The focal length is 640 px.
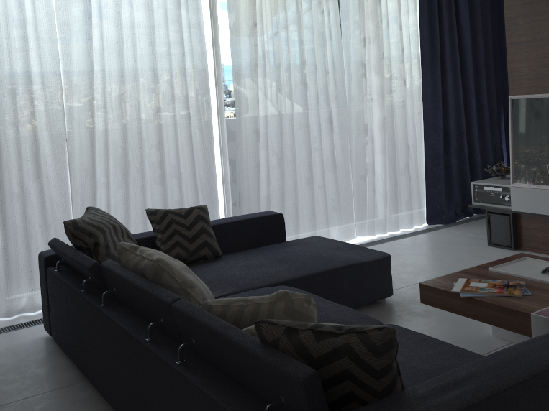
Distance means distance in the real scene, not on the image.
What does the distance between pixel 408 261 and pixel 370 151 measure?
1.19 meters

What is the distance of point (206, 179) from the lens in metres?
4.91

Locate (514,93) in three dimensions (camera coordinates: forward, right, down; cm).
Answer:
(479, 185, -85)

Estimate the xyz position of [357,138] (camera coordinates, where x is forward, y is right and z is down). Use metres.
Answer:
(5.62, 0.74, -0.60)

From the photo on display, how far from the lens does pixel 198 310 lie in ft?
7.14

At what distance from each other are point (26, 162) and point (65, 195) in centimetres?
33

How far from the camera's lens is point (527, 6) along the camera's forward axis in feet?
15.0

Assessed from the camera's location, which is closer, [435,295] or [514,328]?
[514,328]

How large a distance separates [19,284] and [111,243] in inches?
46.9

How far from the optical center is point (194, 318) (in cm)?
214

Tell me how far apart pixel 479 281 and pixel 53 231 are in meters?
2.77

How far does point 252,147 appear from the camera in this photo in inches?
198

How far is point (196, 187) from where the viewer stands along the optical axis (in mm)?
4822

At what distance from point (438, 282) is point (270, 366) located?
1.67 meters

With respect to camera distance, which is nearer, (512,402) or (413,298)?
(512,402)

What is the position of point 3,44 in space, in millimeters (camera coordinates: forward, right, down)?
(4043, -1761, -1039)

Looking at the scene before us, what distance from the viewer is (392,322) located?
367 centimetres

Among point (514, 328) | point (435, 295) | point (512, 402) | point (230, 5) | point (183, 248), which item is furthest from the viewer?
point (230, 5)

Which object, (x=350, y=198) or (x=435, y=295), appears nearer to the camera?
(x=435, y=295)

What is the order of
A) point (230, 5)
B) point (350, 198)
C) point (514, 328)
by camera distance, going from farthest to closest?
1. point (350, 198)
2. point (230, 5)
3. point (514, 328)

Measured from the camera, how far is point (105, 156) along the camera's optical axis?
14.6 ft

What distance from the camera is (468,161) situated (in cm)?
628

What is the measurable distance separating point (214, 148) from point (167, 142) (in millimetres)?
375
